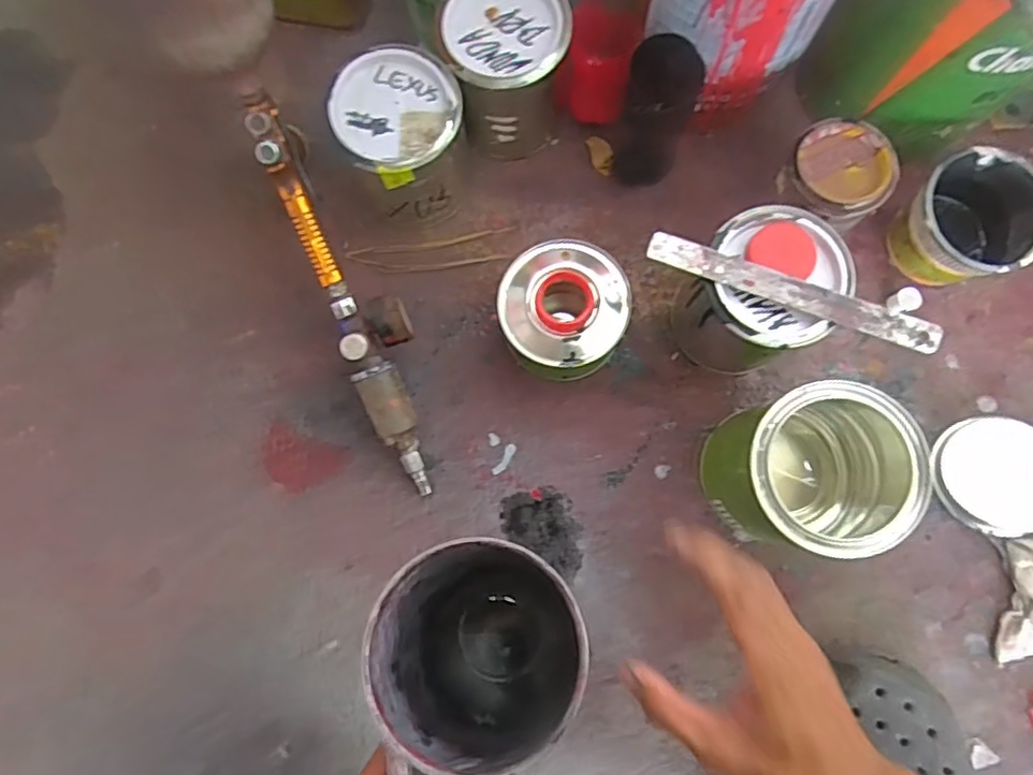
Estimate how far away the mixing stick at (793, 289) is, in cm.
43.3
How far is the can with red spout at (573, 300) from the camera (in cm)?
51.5
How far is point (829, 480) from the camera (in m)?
0.405
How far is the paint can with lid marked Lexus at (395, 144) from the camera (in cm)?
52.4
